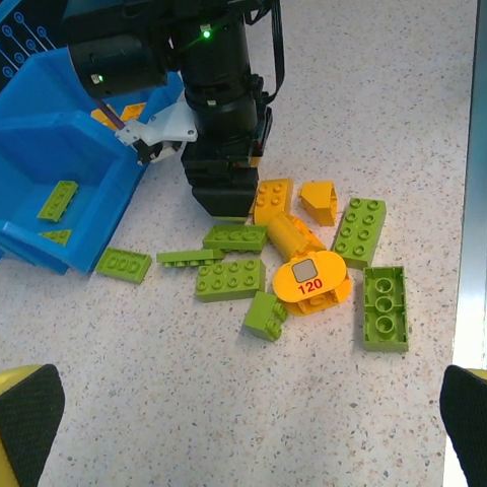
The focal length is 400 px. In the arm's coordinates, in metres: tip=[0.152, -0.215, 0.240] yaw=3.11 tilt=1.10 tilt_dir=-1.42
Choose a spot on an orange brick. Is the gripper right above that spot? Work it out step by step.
Orange brick: pixel (273, 197)
Going straight down, the gripper lands at: (362, 470)
Gap right in the image ≈ -0.051 m
Gap up in the image ≈ 0.241 m
Image right, in the arm's axes = (cos(yaw), sin(yaw)) = (cos(3.11), sin(3.11)) = (-1.000, 0.032)
Image up, in the arm's axes = (-sin(yaw), cos(yaw)) = (-0.032, -1.000)
Move = gap right · image right + gap up · image up = -0.051 · (-1.000, 0.032) + 0.241 · (-0.032, -1.000) = (0.043, -0.243) m
New position = tip + move = (0.152, -0.215) + (0.043, -0.243) = (0.195, -0.458) m
Length of the move = √(0.043² + (-0.243)²) = 0.247 m
Lined up (within 0.02 m)? 0.247 ≥ 0.02, so no
